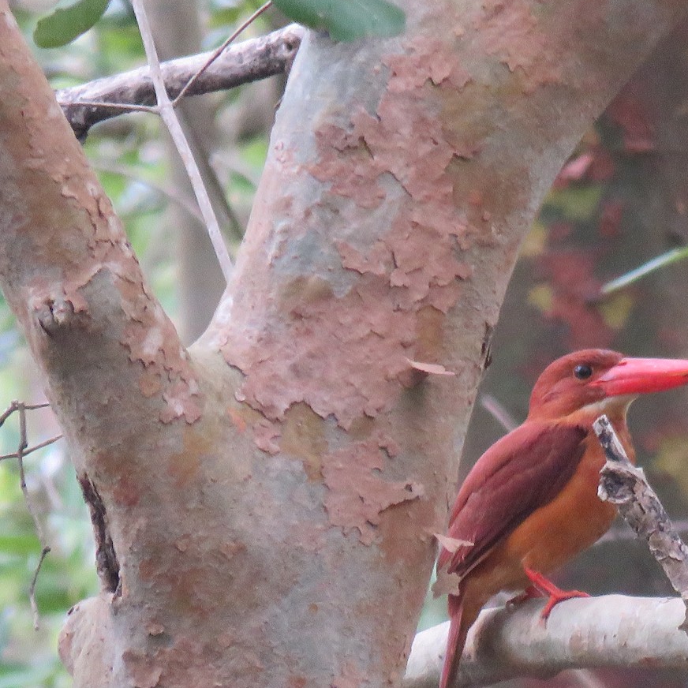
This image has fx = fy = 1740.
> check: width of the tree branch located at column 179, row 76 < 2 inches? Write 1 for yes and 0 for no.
1
